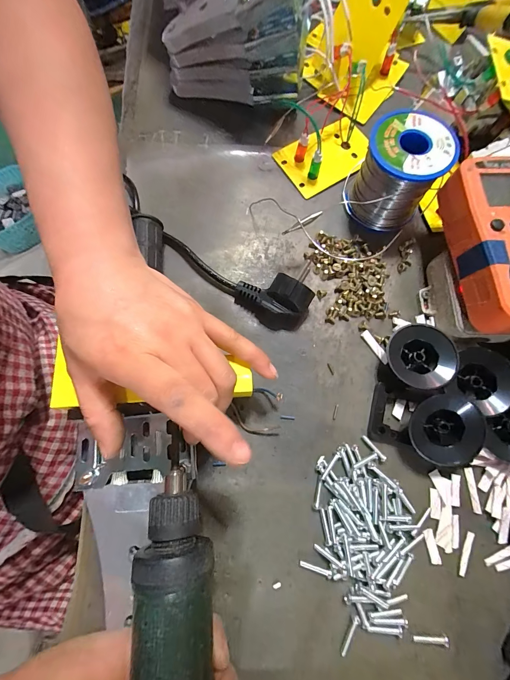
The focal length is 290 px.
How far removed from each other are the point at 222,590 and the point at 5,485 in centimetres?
19.3

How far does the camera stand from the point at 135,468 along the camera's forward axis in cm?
19.0

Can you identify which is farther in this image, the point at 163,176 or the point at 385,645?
the point at 163,176

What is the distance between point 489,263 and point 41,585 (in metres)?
0.472

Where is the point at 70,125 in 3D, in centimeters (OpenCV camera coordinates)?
(-11.0, -12.8, 17.2)

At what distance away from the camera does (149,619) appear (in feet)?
0.441

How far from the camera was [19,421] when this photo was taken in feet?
0.674

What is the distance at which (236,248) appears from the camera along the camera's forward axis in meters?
0.257

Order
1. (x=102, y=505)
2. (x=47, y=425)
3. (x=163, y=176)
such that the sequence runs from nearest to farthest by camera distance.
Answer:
(x=102, y=505) → (x=47, y=425) → (x=163, y=176)

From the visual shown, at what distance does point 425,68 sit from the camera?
328mm

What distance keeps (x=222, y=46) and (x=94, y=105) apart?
148 mm

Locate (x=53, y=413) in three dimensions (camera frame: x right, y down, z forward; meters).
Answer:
(-0.175, 0.065, 0.250)

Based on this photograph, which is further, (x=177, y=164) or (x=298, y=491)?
(x=177, y=164)

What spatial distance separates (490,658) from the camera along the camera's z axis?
0.616ft

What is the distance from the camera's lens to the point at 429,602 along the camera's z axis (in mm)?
195

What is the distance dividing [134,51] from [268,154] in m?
0.235

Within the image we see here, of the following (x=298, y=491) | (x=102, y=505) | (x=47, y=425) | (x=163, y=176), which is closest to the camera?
(x=102, y=505)

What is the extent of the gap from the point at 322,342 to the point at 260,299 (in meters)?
0.064

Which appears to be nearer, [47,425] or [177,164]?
[47,425]

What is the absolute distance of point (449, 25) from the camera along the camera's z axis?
297 millimetres

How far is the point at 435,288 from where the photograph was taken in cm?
23.8

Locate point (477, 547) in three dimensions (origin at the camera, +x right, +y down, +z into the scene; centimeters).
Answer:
(15.7, 14.7, 20.2)

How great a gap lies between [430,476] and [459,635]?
0.320ft
